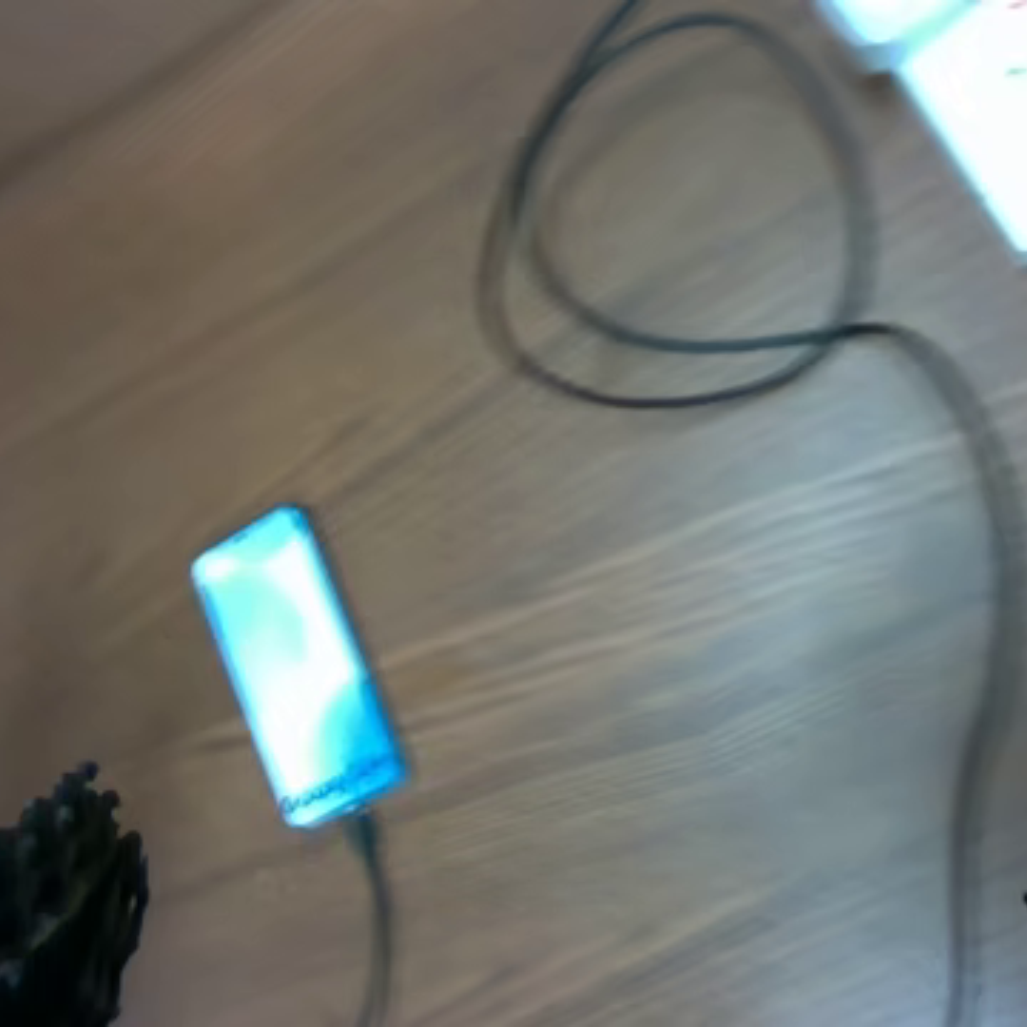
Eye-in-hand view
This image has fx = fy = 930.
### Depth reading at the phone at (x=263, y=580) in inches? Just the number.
19.4

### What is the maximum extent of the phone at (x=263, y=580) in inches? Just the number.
6.2

